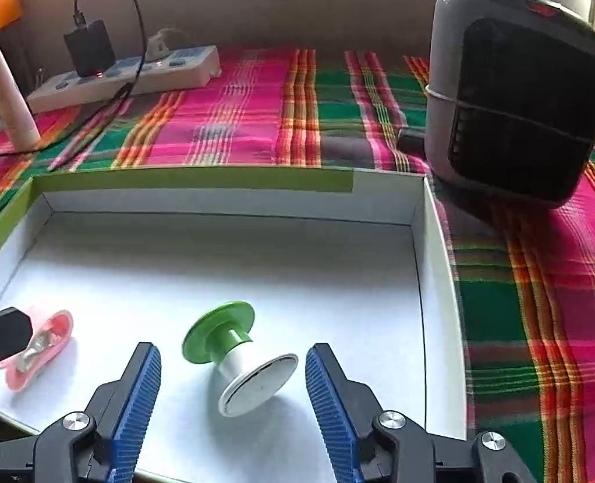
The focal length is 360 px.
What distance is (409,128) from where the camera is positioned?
0.871 ft

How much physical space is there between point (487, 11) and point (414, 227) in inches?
4.95

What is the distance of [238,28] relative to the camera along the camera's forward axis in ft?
1.441

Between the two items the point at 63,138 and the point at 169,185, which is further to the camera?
the point at 63,138

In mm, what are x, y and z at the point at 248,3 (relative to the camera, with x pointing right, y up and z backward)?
(-50, 330, -413)

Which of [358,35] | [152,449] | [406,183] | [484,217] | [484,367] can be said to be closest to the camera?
[152,449]

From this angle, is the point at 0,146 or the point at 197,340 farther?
the point at 0,146

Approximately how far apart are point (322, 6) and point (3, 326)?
0.496 m

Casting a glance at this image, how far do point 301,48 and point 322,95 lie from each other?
0.190m

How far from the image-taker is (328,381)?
9.4 centimetres

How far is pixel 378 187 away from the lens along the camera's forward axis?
17.8 cm

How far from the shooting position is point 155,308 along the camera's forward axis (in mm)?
161

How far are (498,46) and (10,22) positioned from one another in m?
0.623

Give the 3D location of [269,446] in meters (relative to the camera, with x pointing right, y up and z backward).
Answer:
(-0.008, -0.077, -0.120)

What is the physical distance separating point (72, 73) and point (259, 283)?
42.8 centimetres

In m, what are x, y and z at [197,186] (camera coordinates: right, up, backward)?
(-0.054, 0.030, -0.189)

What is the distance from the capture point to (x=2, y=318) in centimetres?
9.7

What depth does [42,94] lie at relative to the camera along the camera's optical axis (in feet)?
1.138

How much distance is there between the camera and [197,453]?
11.6cm

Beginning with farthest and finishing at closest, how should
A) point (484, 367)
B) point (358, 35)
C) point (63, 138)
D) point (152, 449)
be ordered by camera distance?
point (358, 35) → point (63, 138) → point (484, 367) → point (152, 449)

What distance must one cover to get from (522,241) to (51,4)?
667 millimetres

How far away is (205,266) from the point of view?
6.99 inches
